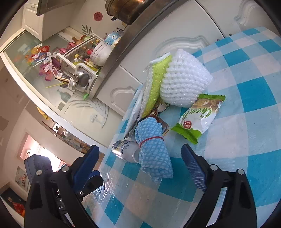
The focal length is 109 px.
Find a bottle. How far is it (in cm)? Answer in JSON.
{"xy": [124, 149], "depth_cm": 18.4}
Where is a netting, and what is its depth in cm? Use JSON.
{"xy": [184, 80], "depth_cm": 13.5}
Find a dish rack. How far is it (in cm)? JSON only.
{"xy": [77, 69], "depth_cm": 54.3}
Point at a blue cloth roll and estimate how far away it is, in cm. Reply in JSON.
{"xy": [152, 149], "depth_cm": 13.7}
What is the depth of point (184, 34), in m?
0.249
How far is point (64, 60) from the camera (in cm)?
49.8
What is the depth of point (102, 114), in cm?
84.9
